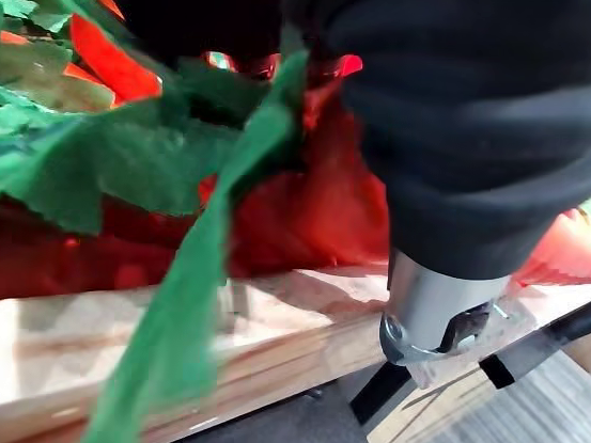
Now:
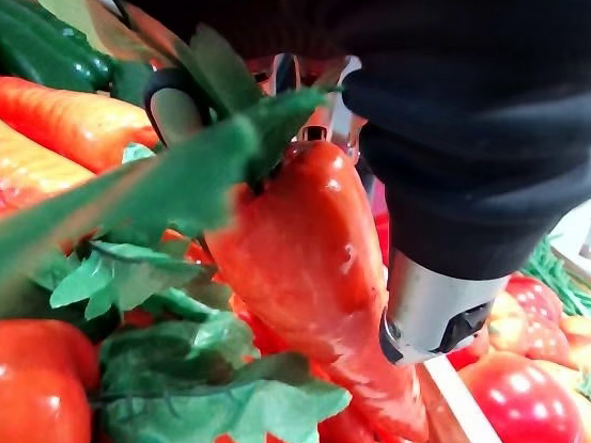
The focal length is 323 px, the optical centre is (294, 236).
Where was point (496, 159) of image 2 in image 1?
on the gripper
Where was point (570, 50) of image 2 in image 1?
on the gripper
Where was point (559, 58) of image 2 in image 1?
on the gripper
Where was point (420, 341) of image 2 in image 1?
on the gripper
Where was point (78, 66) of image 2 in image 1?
out of view
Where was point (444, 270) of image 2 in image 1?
on the gripper
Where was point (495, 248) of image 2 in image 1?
on the gripper
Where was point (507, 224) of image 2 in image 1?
on the gripper
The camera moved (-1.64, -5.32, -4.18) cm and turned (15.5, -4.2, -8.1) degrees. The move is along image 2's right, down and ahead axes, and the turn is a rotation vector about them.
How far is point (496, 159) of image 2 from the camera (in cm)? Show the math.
In image 1: it moves with the camera, so can't triangulate
Depth ≈ 5.3 cm
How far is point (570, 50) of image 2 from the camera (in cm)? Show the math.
In image 1: it moves with the camera, so can't triangulate
Depth ≈ 4.2 cm
